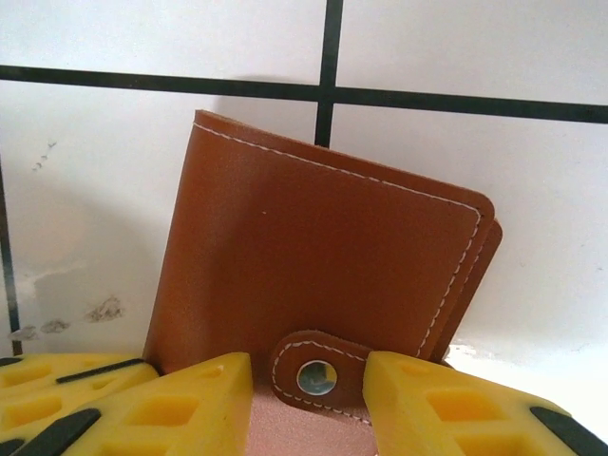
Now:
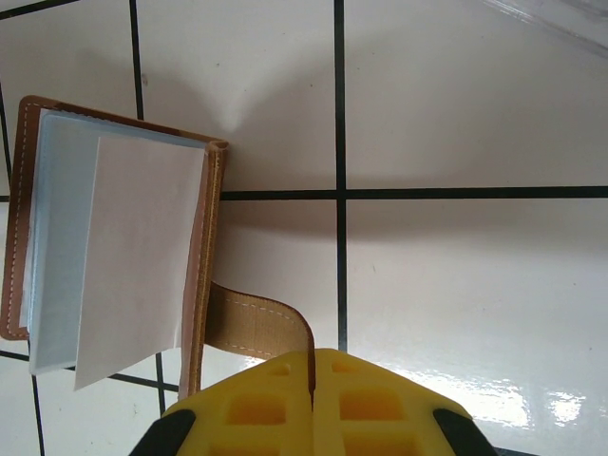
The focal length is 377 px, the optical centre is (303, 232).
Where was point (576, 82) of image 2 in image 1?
out of view
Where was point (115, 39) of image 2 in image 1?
out of view
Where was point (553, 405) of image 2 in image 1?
out of view
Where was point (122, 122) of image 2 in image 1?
out of view
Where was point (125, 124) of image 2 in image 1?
out of view
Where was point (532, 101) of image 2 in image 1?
out of view
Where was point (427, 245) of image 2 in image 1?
out of view
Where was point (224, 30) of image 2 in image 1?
out of view
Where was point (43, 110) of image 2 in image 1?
out of view
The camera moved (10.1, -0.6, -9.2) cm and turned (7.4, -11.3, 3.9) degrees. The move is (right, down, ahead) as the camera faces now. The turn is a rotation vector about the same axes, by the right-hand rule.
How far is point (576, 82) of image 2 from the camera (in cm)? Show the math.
Match in image 1: out of view, so can't triangulate
Depth ≈ 12.1 cm
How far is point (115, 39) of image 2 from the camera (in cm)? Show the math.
Match in image 1: out of view, so can't triangulate
Depth ≈ 18.1 cm
